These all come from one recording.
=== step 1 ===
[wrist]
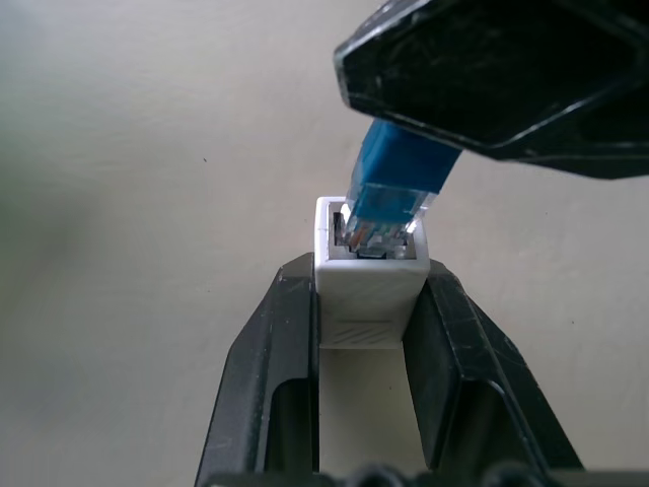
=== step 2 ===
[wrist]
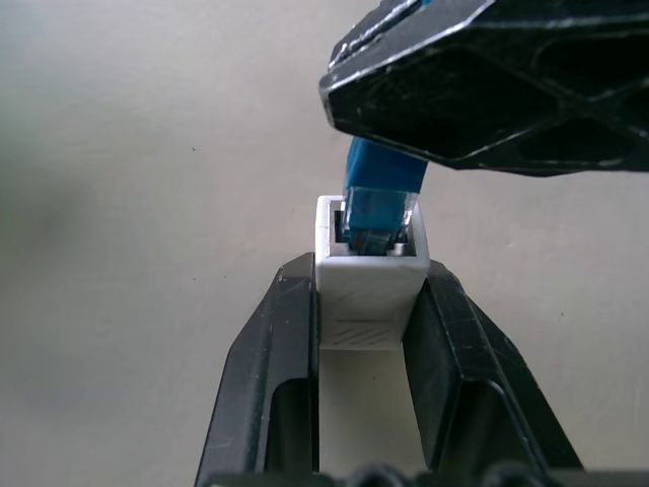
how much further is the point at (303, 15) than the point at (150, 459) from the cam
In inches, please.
Estimated 2.3 inches.
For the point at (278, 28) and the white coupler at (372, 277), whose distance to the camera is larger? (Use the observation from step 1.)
The point at (278, 28) is further.
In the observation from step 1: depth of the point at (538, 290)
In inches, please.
Around 4.5 inches.
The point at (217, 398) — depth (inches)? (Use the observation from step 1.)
It's 2.4 inches away.
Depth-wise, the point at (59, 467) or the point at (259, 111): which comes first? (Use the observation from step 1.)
That would be the point at (59, 467).
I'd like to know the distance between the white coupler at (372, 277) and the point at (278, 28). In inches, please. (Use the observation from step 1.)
Around 4.3 inches.
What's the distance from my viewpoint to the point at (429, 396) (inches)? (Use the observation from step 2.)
Depth: 2.8 inches.
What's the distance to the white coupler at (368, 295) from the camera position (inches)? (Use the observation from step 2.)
It's about 3.1 inches away.
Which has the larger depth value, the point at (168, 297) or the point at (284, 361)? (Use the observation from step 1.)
The point at (168, 297) is farther.
